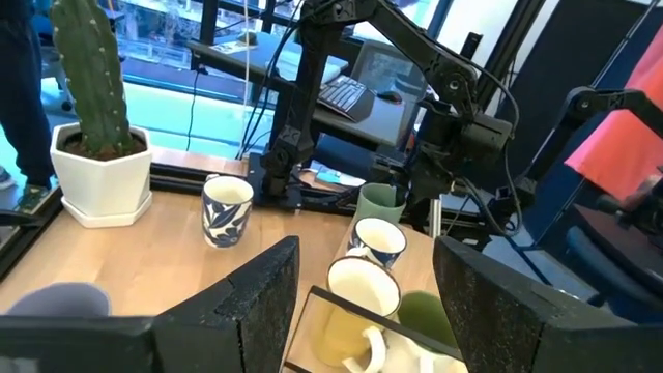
### If the arms must not cross, with one working from the image's left and the other from its right, which object goes to the right arm, the cactus or the blue-rimmed white mug at (226, 190)?
The blue-rimmed white mug

### In Hebrew reading order, which of the blue-rimmed white mug at (226, 190) or the cactus would be read last?
The cactus

### If a depth image from this camera shows near things brighter, would the blue-rimmed white mug at (226, 190) appear darker than the yellow mug at (346, 335)?
Yes

### If pixels are streamed from the bottom row upward, does the blue-rimmed white mug at (226, 190) arrive after the cactus?
No

